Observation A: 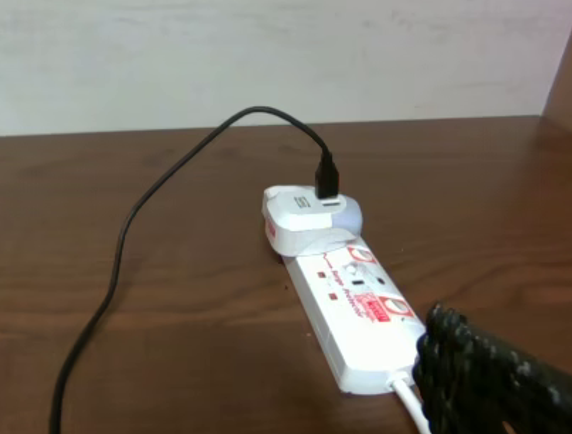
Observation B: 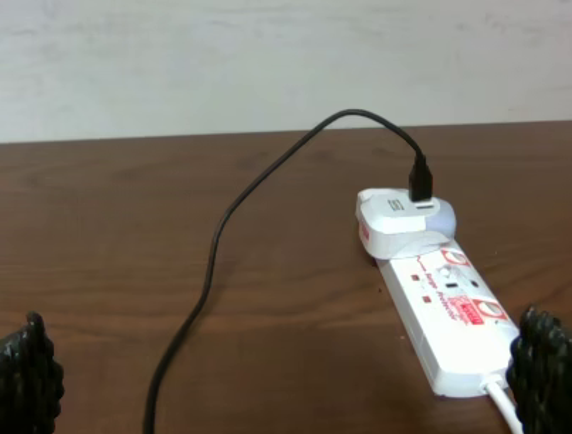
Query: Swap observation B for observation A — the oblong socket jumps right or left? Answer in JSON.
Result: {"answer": "left"}
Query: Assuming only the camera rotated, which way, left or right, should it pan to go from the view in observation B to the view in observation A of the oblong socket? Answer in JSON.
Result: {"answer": "right"}
